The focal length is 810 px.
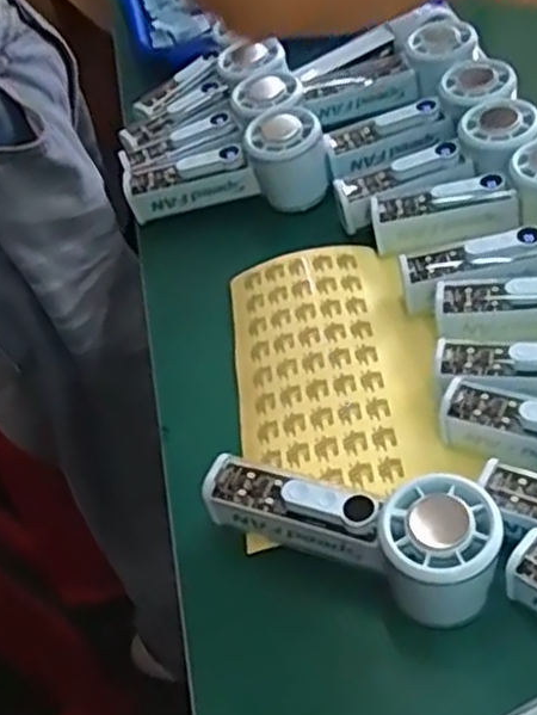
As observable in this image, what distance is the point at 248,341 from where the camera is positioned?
537 millimetres

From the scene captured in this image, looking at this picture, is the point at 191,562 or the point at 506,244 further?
the point at 506,244

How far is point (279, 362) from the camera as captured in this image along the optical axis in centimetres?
51.6

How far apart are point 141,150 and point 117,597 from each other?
72.3cm

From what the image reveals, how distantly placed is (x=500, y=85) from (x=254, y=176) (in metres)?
0.196

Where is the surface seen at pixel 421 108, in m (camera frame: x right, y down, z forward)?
(0.119, -0.191, 0.625)

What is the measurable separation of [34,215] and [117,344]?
0.399 ft

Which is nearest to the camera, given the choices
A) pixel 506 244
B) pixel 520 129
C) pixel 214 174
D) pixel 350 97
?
pixel 506 244

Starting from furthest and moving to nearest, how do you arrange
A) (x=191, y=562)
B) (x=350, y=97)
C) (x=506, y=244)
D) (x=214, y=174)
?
(x=350, y=97)
(x=214, y=174)
(x=506, y=244)
(x=191, y=562)

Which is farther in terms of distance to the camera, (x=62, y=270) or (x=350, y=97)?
(x=350, y=97)

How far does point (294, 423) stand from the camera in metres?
0.484

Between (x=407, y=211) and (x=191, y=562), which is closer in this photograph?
(x=191, y=562)

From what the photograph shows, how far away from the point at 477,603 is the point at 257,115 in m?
0.406

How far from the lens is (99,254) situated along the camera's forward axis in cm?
63.6

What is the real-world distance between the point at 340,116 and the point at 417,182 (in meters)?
0.136

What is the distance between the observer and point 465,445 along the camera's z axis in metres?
0.452

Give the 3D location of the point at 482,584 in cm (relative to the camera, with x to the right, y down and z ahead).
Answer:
(10.8, 11.4, 39.3)

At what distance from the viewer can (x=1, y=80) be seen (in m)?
0.577

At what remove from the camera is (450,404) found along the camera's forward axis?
441mm

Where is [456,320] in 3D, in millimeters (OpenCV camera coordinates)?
(117, -23, 496)

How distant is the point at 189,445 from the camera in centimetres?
50.1

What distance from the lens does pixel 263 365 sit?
519mm

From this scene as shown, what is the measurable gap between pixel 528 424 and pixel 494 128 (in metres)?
0.248
